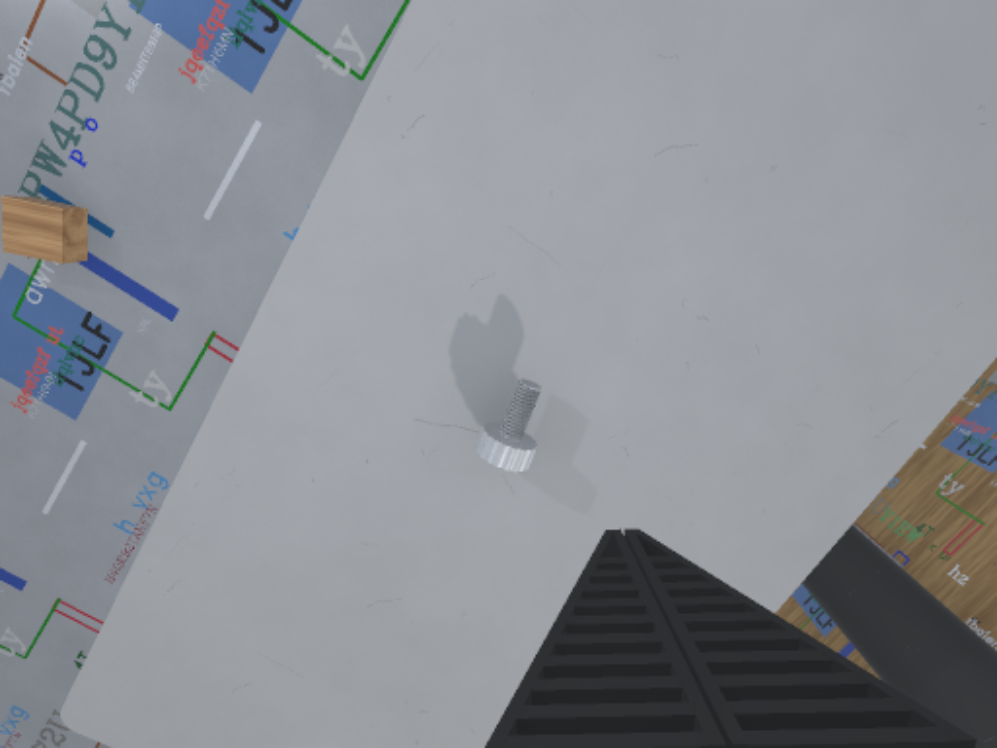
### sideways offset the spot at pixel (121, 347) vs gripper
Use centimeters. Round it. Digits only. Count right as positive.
-22

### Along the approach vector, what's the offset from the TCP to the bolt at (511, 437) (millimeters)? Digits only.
126

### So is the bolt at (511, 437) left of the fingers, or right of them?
left

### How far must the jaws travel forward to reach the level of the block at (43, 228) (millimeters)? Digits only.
129

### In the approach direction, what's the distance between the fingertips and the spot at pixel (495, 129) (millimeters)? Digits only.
146

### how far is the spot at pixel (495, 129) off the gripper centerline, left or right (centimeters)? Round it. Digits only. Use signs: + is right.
-3

